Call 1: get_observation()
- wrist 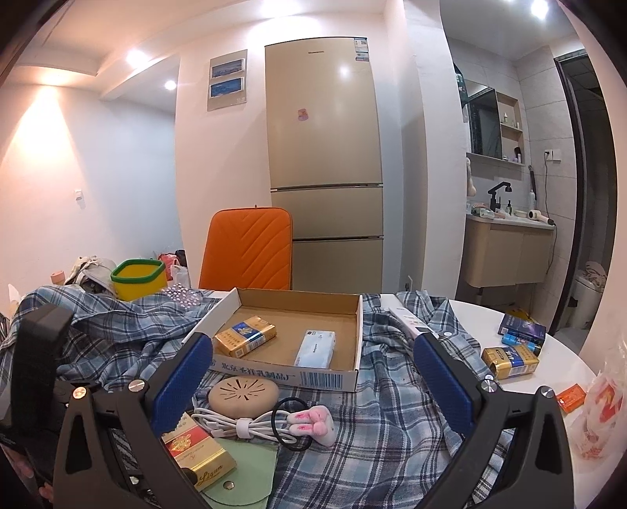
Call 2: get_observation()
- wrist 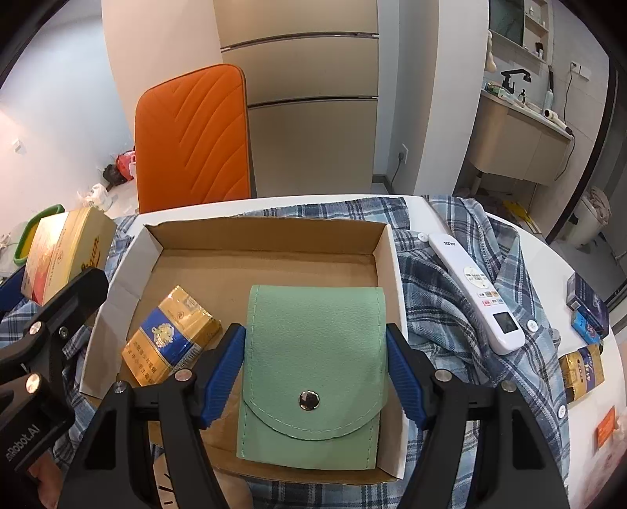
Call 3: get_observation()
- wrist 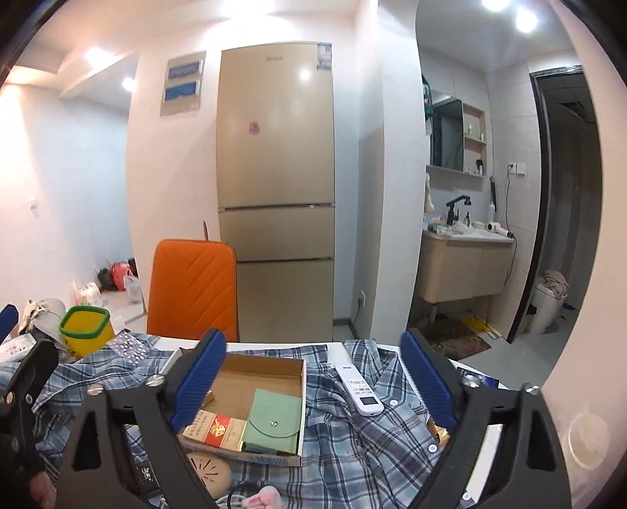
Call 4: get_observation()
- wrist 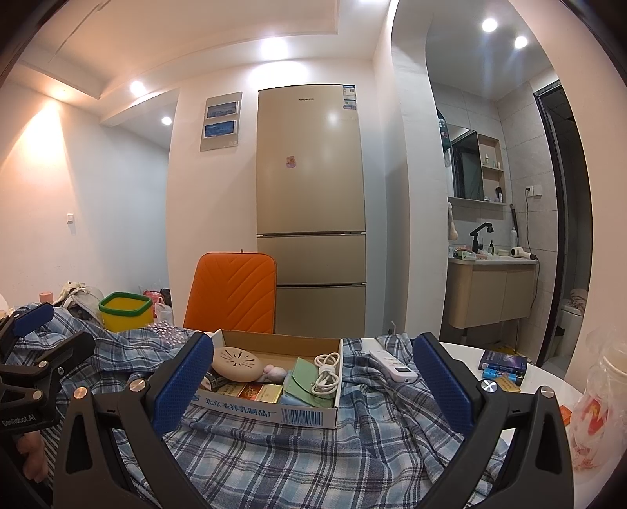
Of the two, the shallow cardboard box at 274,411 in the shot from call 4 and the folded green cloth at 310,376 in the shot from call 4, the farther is the folded green cloth.
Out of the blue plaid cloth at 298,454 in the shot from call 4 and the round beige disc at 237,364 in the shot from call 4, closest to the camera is the blue plaid cloth.
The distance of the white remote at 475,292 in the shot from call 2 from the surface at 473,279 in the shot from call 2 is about 1.7cm.
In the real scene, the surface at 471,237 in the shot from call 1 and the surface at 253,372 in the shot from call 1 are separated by 138.7cm, point to point.
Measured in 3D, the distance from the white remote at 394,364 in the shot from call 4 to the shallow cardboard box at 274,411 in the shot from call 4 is 20.1cm.
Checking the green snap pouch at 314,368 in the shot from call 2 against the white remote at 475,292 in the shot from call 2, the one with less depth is the green snap pouch.
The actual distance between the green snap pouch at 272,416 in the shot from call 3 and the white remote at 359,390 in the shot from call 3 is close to 14.1cm.
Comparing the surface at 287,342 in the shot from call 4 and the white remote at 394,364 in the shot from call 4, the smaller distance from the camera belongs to the white remote at 394,364 in the shot from call 4.
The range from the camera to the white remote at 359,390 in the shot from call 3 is 33.8cm.
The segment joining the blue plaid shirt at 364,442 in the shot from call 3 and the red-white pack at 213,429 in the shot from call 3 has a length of 20.9cm.
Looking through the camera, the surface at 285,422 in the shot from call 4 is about 25.4cm away.
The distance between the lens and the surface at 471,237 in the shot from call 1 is 119.1cm.
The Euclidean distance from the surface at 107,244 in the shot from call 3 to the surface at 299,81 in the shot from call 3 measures 312.1cm.
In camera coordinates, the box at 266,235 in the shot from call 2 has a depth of 21.1cm.
